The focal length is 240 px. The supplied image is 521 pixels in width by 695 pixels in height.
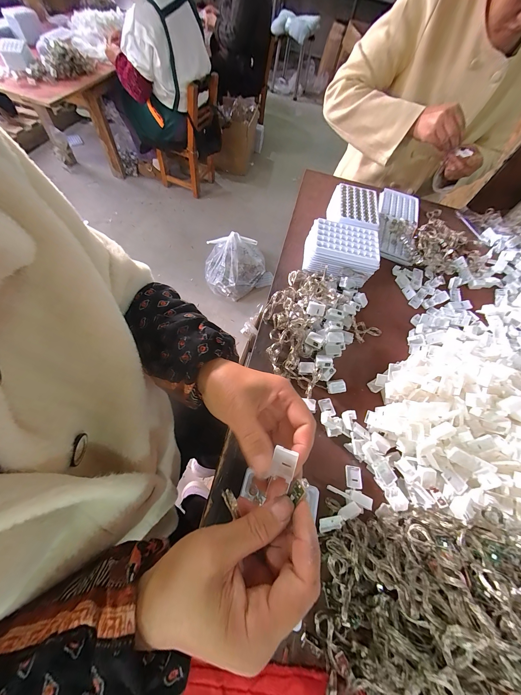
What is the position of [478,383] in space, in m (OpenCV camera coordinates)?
(0.310, 0.052, 0.346)

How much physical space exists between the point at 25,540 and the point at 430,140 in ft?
3.21

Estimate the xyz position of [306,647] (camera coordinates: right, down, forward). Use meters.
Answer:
(0.049, 0.317, 0.257)

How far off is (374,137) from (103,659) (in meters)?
0.97

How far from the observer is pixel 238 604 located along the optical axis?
0.14 meters

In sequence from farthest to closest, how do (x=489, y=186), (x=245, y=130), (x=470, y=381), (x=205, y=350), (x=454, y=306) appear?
(x=245, y=130) > (x=489, y=186) > (x=454, y=306) > (x=470, y=381) > (x=205, y=350)

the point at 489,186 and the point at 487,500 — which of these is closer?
the point at 487,500

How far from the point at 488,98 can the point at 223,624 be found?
1.13 m

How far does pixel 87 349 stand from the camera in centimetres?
19.5

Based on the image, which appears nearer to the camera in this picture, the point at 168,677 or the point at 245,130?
the point at 168,677

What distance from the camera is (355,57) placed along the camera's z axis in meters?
0.65

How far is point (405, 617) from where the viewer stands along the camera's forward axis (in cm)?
24.4

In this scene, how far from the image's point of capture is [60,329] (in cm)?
18.0

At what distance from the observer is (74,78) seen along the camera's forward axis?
3.836ft

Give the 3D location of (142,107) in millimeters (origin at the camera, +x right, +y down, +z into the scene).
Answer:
(-658, -1332, 1351)

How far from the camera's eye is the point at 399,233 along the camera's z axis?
552 millimetres

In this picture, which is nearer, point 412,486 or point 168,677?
point 168,677

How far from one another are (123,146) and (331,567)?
92.46 inches

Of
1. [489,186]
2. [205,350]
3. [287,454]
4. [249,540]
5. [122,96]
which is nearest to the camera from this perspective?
[249,540]

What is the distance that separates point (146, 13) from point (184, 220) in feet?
2.66

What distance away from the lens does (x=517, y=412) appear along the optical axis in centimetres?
31.8

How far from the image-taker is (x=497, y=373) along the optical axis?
343 millimetres

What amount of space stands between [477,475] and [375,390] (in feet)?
0.50
